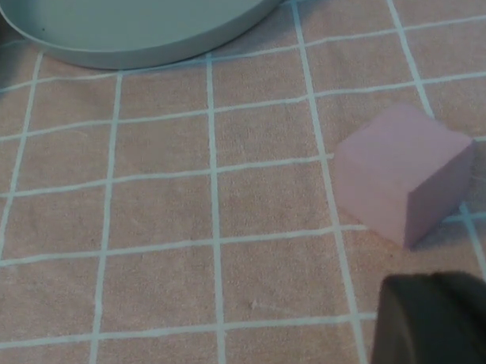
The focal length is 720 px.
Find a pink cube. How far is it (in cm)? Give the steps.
Pixel: (406, 158)
Opposite edges: (342, 141), (459, 204)
Size in pixels = √((459 - 342)² + (204 - 141)²) = 133 px
True size ≈ 5.1 cm
Distance = focal length · true size / size in pixels = 720 · 5.1 / 133 = 27.6 cm
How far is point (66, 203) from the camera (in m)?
0.32
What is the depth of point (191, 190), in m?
0.31
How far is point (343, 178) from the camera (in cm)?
27.0
